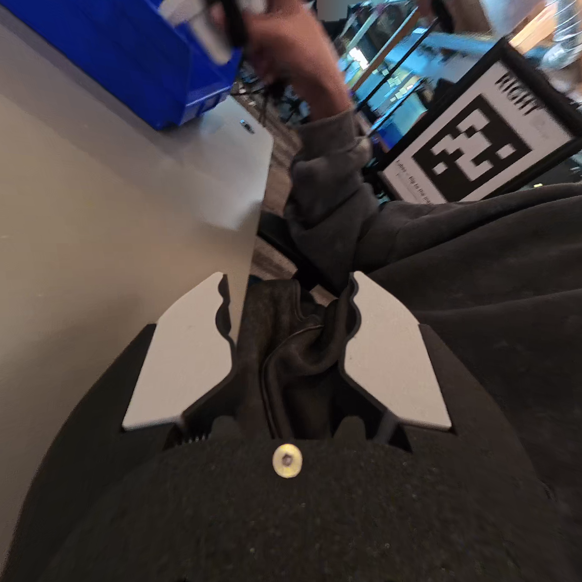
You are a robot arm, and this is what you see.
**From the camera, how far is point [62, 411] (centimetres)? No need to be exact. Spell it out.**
Thirteen centimetres.

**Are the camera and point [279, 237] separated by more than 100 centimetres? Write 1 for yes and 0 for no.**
0

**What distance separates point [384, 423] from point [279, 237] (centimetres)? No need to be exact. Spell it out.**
Thirty-eight centimetres.

